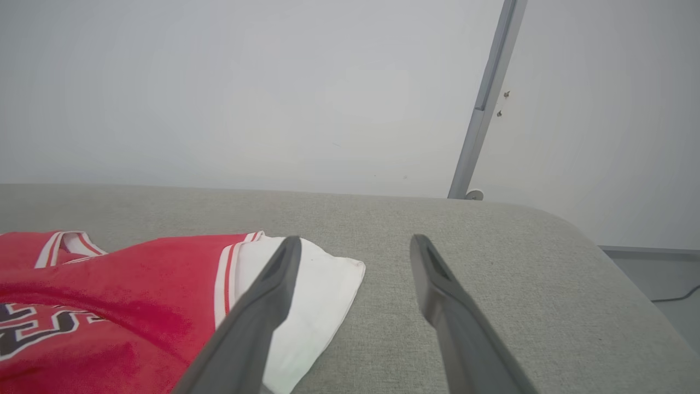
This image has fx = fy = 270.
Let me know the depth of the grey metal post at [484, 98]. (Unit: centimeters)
53.7 centimeters

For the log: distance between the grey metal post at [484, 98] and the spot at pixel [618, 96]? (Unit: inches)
11.6 inches

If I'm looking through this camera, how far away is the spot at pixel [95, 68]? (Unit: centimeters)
45.8 centimeters

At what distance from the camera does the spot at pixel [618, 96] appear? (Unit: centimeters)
54.1 centimeters

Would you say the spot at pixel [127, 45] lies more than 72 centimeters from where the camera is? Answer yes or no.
no

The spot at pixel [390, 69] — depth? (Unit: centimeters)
47.1 centimeters

